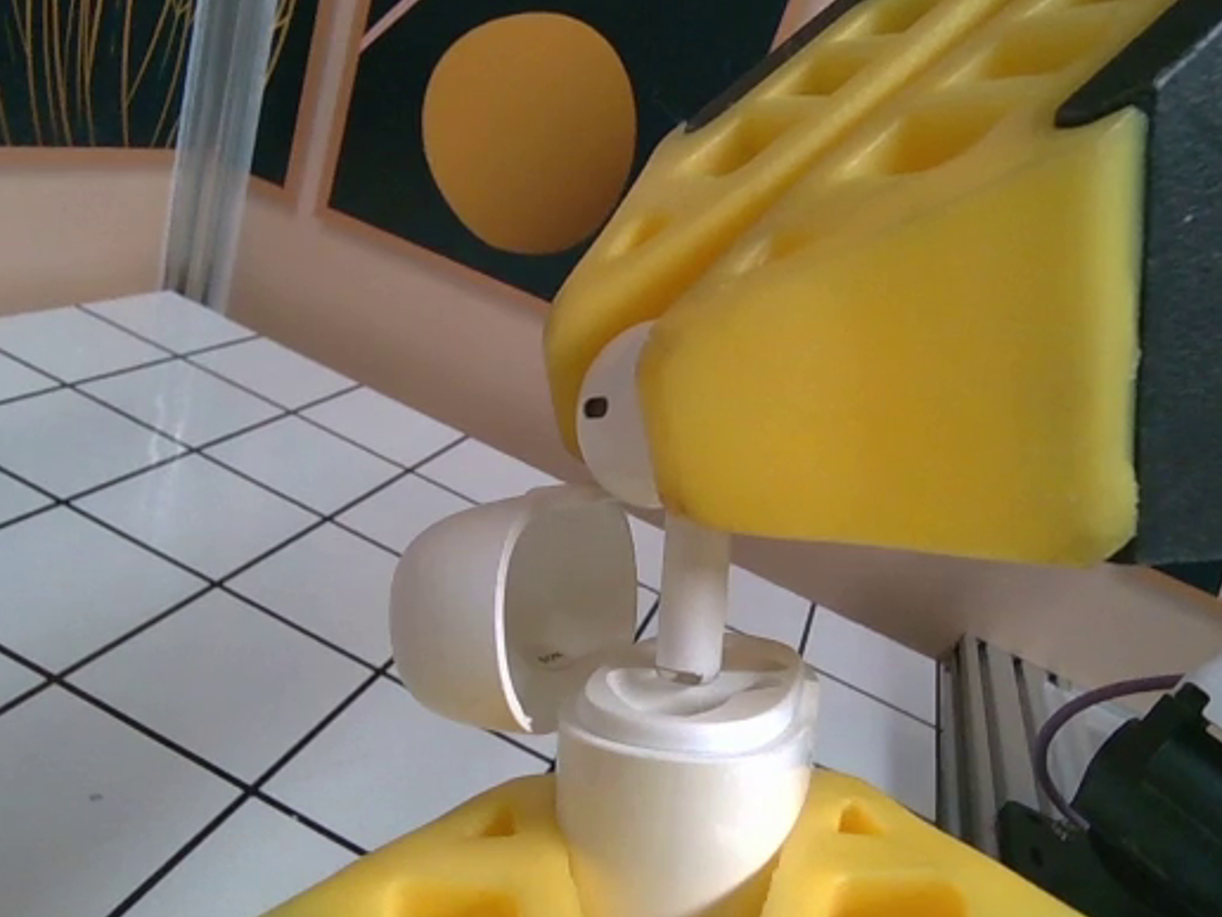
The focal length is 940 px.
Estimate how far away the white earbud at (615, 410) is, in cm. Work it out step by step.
Actual size ≈ 1.3 cm
Edges: (612, 341), (620, 500)
Size in pixels = sqrt((620 - 612)^2 + (500 - 341)^2) = 159 px
Depth = focal length * actual size / size in pixels = 940 * 1.3 / 159 = 7.7 cm
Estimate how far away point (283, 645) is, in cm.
46.4
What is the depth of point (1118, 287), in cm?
6.4
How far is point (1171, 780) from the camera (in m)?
0.389
